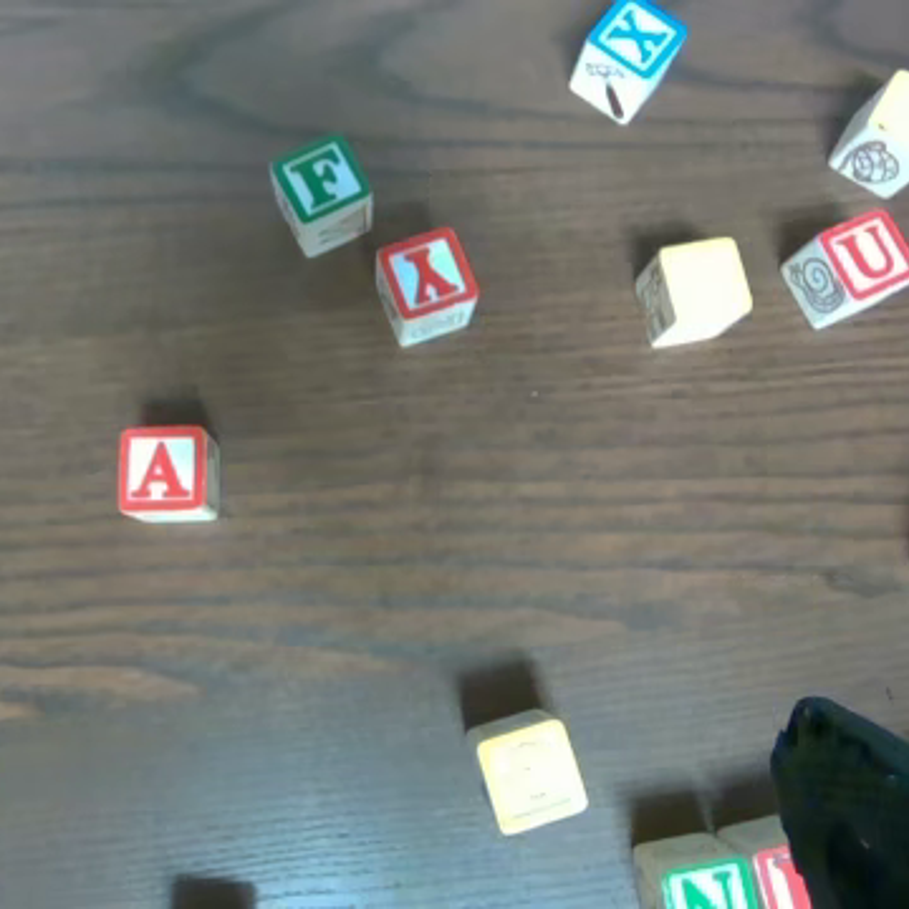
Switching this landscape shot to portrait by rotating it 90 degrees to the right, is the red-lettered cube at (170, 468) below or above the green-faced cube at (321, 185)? Above
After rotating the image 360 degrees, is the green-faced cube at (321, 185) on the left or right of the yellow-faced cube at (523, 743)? Left
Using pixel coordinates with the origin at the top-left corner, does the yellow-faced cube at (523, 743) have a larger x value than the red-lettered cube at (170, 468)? Yes
